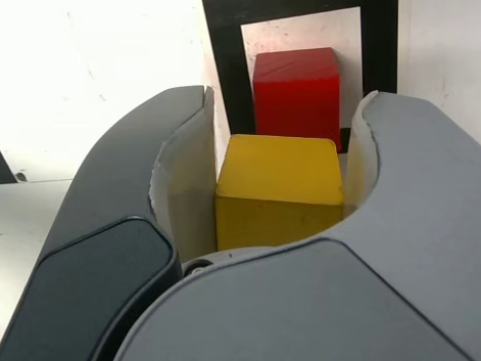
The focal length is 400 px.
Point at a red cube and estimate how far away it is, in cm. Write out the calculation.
Position in the image: (296, 90)
Endpoints: (253, 97), (339, 97)
Apparent size = 339 - 253 = 86 px
True size ≈ 3.9 cm
Depth = focal length × true size / apparent size = 400 × 3.9 / 86 = 18.1 cm
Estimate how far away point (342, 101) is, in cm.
22.7
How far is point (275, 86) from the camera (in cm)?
18.6
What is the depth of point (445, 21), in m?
0.20
